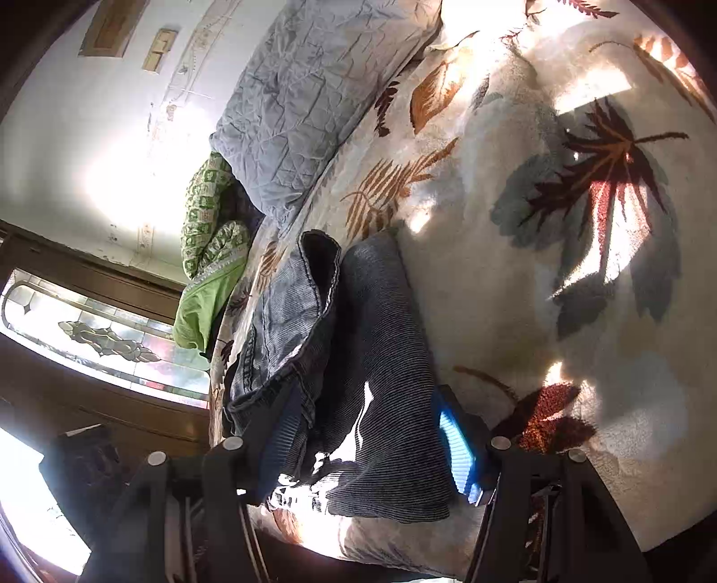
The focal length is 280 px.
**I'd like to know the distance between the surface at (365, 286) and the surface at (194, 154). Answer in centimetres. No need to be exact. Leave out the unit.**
103

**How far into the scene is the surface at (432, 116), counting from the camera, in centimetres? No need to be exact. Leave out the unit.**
24

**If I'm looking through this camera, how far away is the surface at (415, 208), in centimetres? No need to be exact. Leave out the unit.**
20

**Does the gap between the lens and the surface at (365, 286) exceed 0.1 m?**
Yes.

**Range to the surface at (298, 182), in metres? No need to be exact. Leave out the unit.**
0.48

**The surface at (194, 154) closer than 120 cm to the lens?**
Yes.

